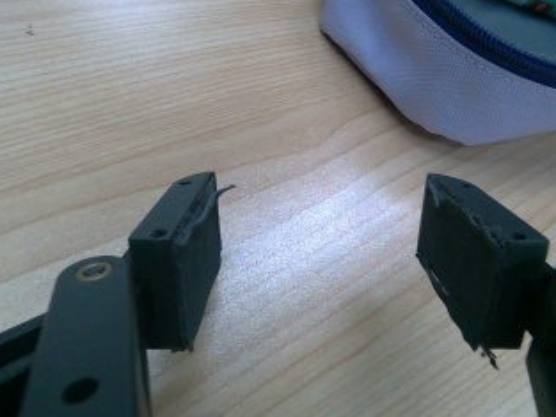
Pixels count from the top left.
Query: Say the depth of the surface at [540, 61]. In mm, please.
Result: 118 millimeters
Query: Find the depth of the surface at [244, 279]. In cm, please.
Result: 11.4 centimeters
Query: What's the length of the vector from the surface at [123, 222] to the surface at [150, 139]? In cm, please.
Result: 3.2 centimeters
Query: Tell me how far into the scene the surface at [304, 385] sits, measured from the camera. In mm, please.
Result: 102 millimeters
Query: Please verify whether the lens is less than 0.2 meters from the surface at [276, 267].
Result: Yes
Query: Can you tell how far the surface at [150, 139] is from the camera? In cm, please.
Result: 13.3 centimeters
